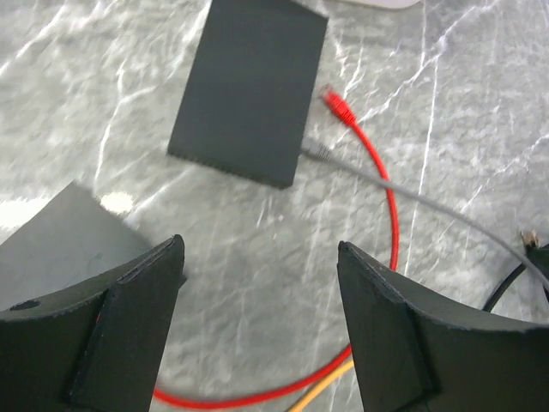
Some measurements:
Query: Would shifting the red plug at 339,105 a little to the right in the picture bring it closer to the black switch at 249,90 there?
Result: No.
Query: With a horizontal ruler's zero at the left edge of the photo, which has the larger reading, the black switch at 249,90 or the red plug at 339,105?
Result: The red plug.
